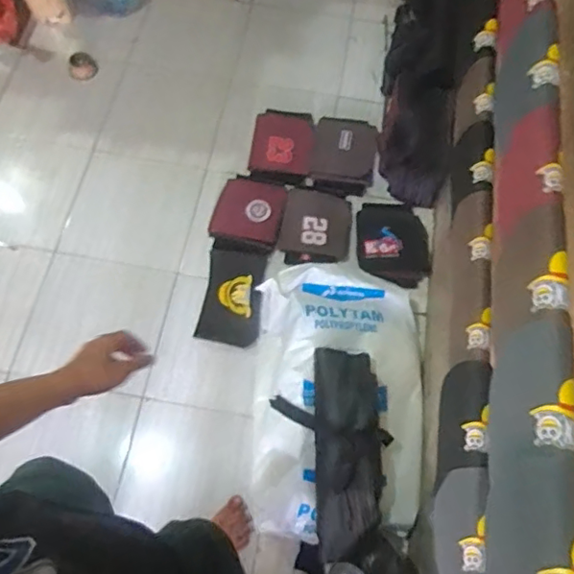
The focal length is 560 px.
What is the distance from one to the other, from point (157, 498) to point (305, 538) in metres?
0.433

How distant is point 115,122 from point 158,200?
1.273 feet

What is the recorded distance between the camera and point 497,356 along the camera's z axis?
2.762ft

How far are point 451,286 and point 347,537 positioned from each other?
0.787 metres

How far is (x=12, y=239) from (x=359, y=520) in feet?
5.001

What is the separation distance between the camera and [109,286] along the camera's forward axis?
5.888 ft

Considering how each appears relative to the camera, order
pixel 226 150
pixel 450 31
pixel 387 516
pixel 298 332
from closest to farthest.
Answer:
pixel 387 516, pixel 298 332, pixel 450 31, pixel 226 150

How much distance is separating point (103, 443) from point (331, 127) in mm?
1277

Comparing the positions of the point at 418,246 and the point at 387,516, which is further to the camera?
the point at 418,246

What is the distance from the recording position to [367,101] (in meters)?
2.038

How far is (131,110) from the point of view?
2094 millimetres

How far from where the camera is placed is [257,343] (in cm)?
169.5

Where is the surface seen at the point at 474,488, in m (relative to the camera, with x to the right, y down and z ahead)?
(0.265, 0.284, 0.789)

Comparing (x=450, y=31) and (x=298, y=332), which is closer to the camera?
(x=298, y=332)

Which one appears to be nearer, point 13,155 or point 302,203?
point 302,203

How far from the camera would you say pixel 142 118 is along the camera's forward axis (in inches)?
82.13

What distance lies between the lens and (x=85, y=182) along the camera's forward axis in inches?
79.24

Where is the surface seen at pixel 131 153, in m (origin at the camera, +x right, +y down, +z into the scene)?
(-0.549, -0.474, 1.980)

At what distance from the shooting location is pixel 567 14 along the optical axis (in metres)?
1.007

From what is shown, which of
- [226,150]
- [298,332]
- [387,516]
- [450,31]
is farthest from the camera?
[226,150]

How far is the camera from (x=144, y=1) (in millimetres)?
2161

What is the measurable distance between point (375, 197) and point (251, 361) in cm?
69.5

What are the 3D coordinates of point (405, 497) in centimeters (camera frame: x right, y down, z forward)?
(30.2, 53.7, 142.4)
